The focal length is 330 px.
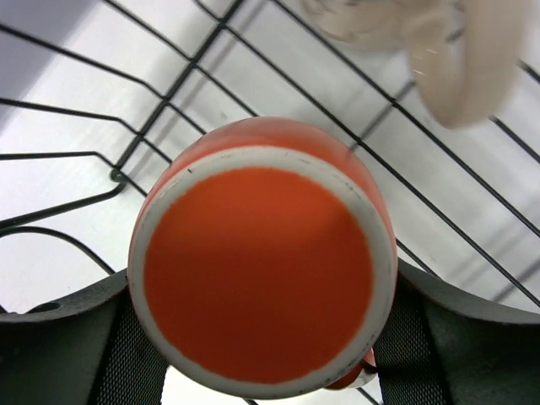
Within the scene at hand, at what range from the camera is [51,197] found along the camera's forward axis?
234 millimetres

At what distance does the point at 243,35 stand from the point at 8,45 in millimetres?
164

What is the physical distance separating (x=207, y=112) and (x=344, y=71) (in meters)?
0.09

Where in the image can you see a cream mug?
(456,68)

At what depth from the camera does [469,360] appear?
6.2 cm

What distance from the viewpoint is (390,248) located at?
79 mm

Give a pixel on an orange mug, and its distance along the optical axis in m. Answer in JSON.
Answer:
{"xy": [262, 270], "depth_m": 0.080}

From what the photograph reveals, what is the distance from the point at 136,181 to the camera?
0.729 ft

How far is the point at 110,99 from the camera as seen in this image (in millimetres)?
216

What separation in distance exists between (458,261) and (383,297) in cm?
14.2

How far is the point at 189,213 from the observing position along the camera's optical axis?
0.256 feet

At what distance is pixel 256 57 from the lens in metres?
0.19

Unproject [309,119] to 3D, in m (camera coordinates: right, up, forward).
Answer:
(0.020, 0.050, 0.194)

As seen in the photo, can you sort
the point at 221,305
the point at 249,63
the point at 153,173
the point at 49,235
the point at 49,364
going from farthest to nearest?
the point at 49,235 > the point at 153,173 > the point at 249,63 > the point at 221,305 > the point at 49,364

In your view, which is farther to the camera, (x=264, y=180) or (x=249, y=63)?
(x=249, y=63)

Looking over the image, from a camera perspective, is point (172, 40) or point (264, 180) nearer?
point (264, 180)

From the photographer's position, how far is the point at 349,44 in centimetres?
18.3

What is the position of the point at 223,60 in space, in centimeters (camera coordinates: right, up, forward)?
(-3.1, 8.7, 19.7)

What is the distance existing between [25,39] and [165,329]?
24.2 cm
